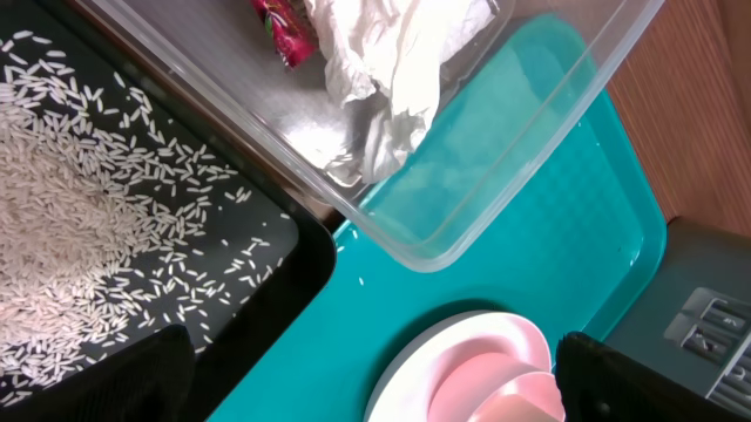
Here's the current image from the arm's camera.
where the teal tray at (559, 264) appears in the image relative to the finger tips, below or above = above
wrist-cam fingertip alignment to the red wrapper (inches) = left 1.7, up 2.8
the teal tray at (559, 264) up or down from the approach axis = down
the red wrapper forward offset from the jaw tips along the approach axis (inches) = 5.5
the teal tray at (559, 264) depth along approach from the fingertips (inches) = 8.6
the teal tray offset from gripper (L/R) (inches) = right 6.6
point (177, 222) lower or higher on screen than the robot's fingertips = higher
